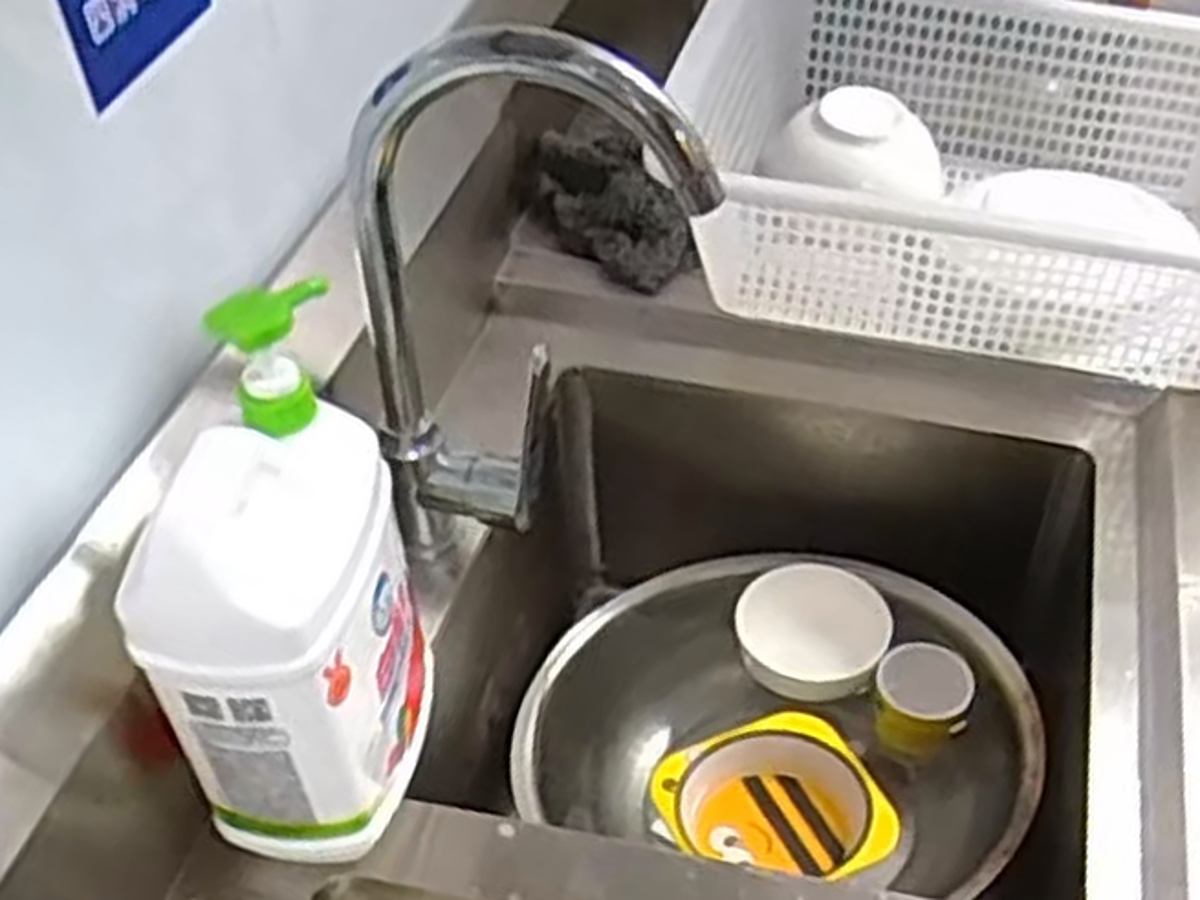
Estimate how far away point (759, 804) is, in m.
0.866
